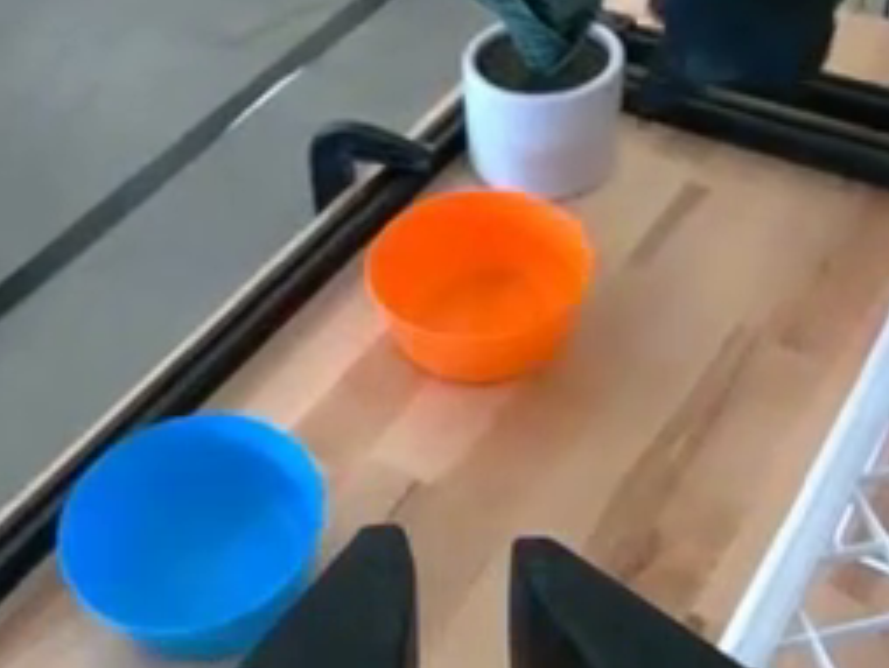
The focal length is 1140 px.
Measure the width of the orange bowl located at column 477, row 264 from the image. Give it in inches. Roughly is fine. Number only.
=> 5
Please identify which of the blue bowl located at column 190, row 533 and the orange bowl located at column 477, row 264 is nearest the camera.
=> blue bowl
